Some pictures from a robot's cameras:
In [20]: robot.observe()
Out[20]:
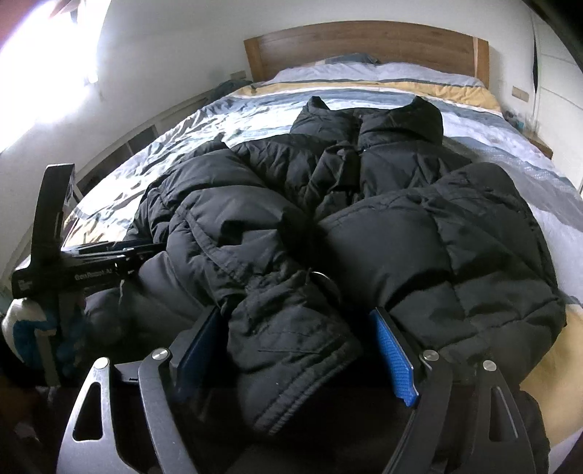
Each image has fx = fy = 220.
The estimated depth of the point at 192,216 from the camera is 6.1 inches.
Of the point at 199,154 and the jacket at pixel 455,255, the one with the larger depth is the point at 199,154.
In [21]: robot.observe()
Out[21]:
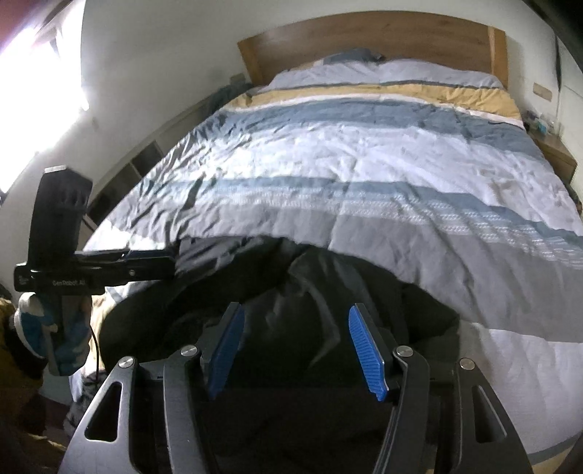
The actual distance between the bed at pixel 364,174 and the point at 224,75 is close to 73.3 inches.
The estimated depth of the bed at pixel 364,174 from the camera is 18.0 inches.
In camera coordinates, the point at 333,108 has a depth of 30.0 inches.
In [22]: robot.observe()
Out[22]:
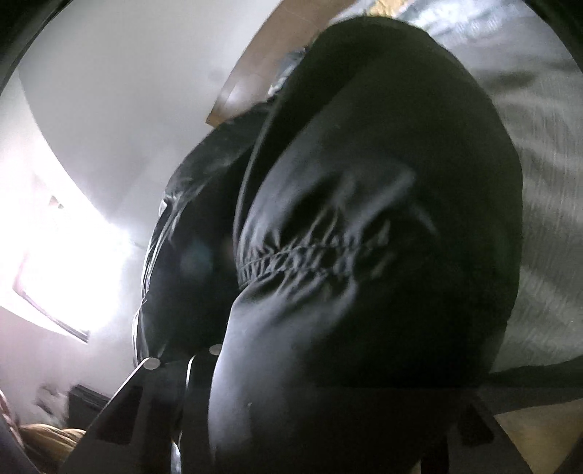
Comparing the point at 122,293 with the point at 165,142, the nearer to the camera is the point at 122,293.
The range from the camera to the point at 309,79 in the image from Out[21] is 40.2 inches.
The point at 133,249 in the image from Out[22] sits 56.9 inches from the camera.
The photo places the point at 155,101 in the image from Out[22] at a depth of 56.0 inches.
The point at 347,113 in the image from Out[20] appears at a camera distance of 14.4 inches.
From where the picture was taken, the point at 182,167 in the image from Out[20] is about 8.9 inches away.
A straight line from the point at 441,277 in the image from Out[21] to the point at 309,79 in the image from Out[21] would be 49.7 inches long.
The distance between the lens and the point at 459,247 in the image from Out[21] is 11.3 inches.
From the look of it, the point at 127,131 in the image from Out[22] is 52.2 inches from the camera.
